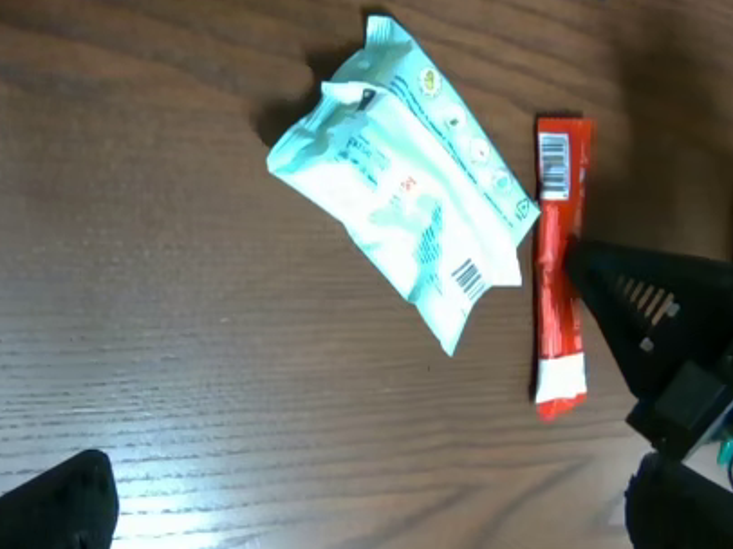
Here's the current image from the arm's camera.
- Which is in closer range of the fingertips, the package located at x=389, y=158 or the red packet located at x=562, y=132? Reply in plain English.
- Looks like the package.
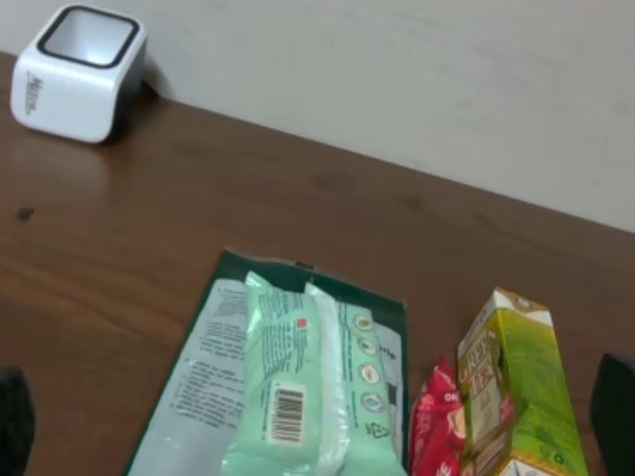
- Which is in closer range of the fingertips, the packet located at x=437, y=430 or the pale green wipes pack located at x=313, y=432? Reply in plain English.
- Looks like the pale green wipes pack.
